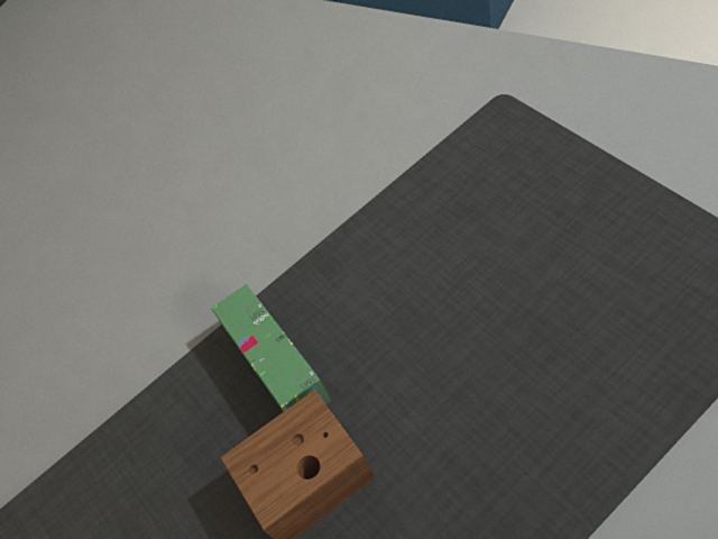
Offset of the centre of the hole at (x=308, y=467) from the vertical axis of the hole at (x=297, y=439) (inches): 0.8
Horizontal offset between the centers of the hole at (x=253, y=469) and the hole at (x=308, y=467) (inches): 1.5
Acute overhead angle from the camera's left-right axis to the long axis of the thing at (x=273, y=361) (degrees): 55
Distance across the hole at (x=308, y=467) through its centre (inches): 0.6
